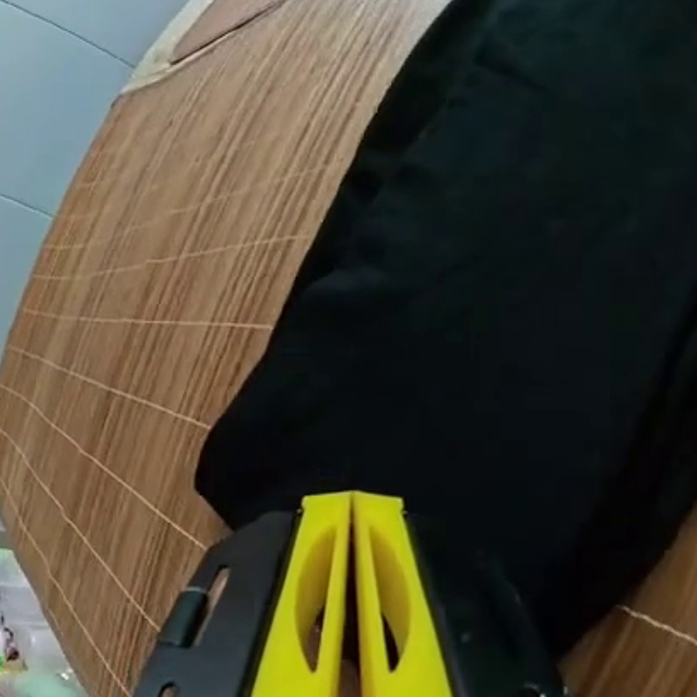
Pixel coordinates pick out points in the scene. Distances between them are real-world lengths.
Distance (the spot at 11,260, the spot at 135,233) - 121.8 cm
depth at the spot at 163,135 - 72.9 cm
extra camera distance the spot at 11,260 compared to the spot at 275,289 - 111.1 cm
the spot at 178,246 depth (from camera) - 50.7 cm
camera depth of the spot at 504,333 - 19.9 cm
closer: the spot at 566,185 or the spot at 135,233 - the spot at 566,185
